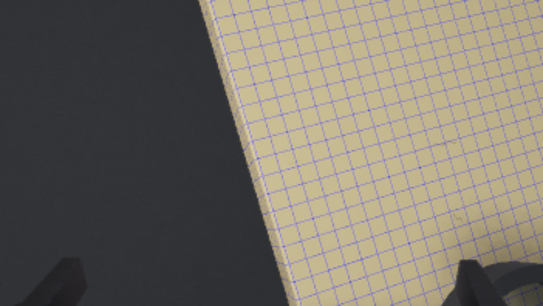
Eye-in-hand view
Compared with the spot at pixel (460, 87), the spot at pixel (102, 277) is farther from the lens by sixty centimetres.
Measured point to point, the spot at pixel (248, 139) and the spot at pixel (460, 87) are eleven centimetres apart.
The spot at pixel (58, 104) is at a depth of eighty-nine centimetres.
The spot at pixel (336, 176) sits twenty-four centimetres from the camera.
